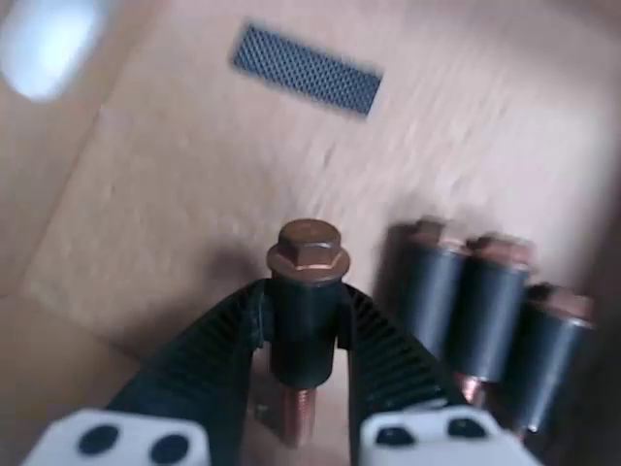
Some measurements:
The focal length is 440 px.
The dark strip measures 0.017 m across.
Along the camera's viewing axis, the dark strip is 0.146 m out.
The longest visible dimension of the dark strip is 0.050 m.
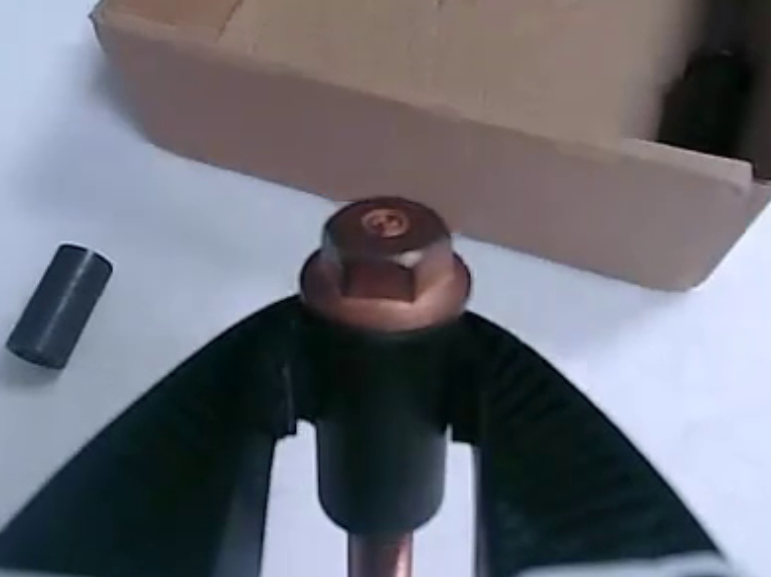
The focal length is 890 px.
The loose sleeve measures 0.017 m across.
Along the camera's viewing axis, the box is 0.252 m out.
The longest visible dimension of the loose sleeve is 0.036 m.
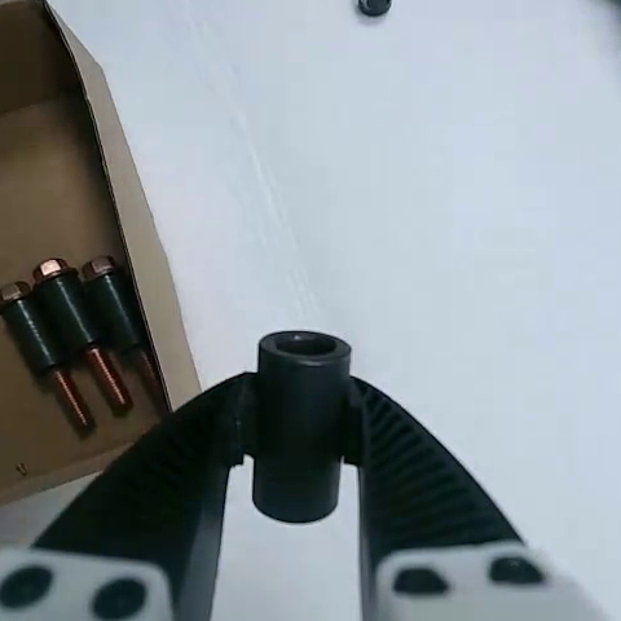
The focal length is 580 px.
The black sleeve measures 0.021 m across.
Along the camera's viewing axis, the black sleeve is 0.128 m out.
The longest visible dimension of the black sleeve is 0.044 m.
